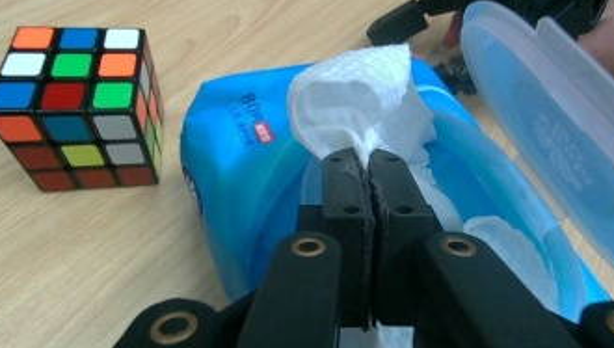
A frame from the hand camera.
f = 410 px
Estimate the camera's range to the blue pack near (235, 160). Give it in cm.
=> 15
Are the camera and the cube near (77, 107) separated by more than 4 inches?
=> yes
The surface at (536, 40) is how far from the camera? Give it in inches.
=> 4
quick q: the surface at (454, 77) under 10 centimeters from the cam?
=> no
